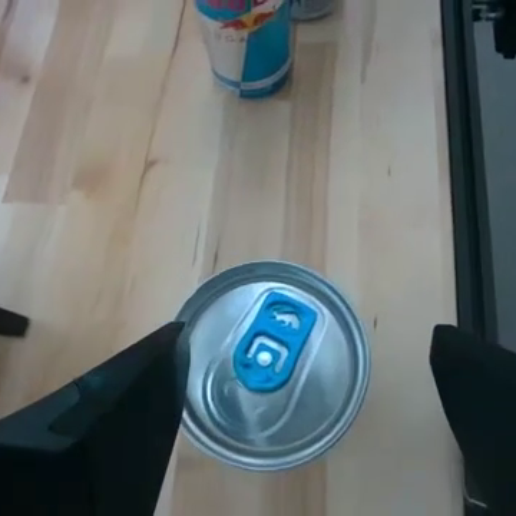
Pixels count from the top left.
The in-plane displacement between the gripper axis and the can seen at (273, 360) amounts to one centimetre to the left and one centimetre down.
